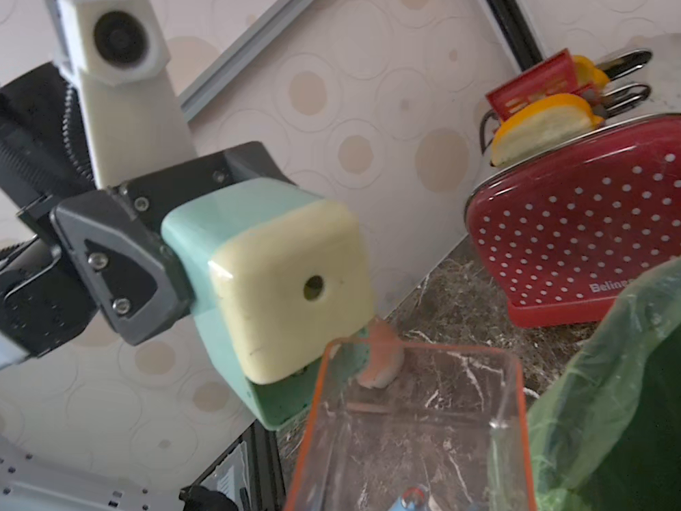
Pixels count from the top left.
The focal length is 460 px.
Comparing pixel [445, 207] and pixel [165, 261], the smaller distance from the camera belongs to pixel [165, 261].
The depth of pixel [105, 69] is 0.23m.
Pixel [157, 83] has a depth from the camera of 0.25m.
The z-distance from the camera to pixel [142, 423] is 0.82m.
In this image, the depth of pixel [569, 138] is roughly 0.39m.
